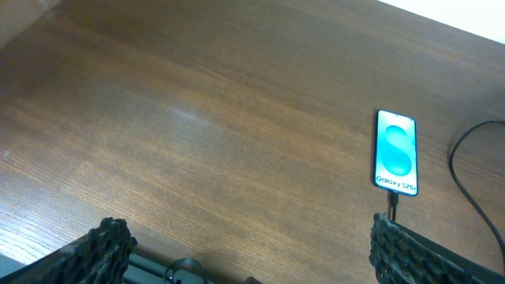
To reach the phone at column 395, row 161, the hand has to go right.
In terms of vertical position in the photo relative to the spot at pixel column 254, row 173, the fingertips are further down.
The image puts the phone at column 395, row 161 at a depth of 45 centimetres.
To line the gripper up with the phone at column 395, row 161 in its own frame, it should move 25 centimetres to the right and 15 centimetres down.
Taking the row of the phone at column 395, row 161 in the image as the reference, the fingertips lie below it.
